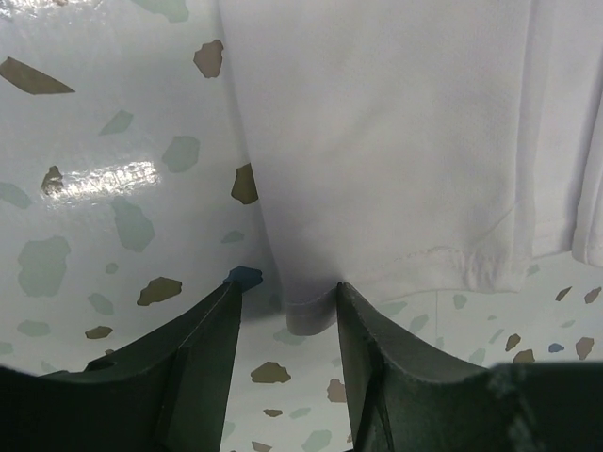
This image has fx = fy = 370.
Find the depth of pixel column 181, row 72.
11.0 cm.
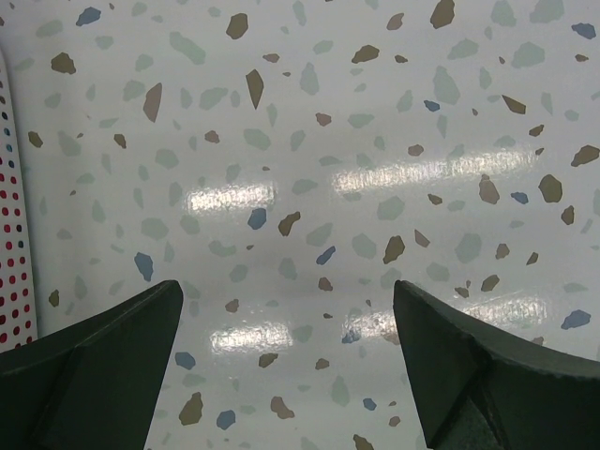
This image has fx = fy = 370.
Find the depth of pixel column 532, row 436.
6.1 cm.
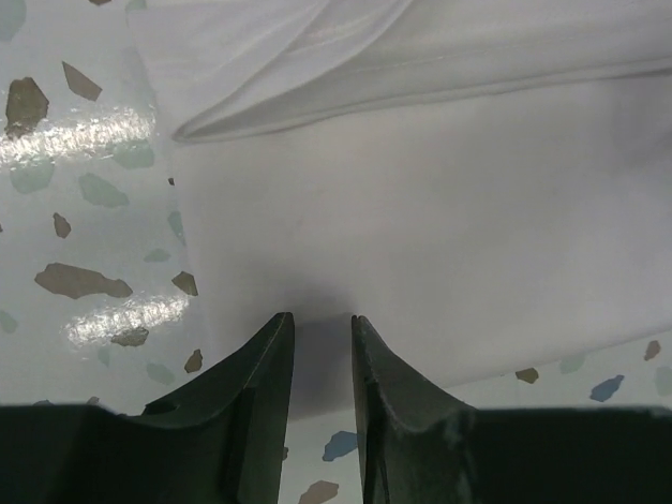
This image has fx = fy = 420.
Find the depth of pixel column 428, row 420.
6.2 cm.
